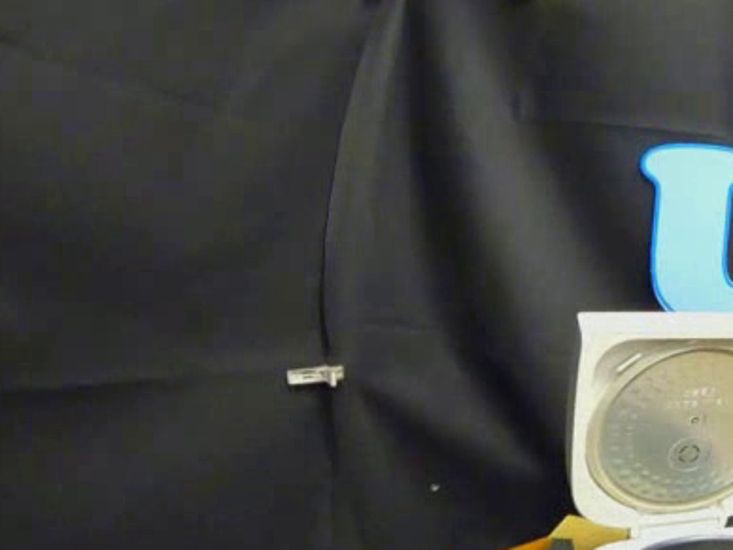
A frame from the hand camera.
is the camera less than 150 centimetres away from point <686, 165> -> Yep.
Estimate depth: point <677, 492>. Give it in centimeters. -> Roughly 50 centimetres.
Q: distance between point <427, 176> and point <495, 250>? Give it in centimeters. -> Roughly 19 centimetres.
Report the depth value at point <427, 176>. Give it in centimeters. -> Roughly 99 centimetres.
